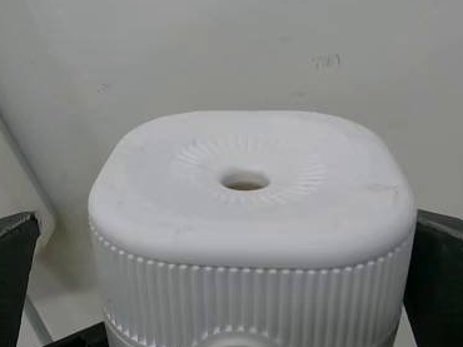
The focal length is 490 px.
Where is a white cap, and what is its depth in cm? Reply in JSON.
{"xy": [252, 231], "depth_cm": 7.1}
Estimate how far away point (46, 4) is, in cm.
20.4
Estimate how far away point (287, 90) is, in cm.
20.7
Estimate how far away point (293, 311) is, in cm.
7.2
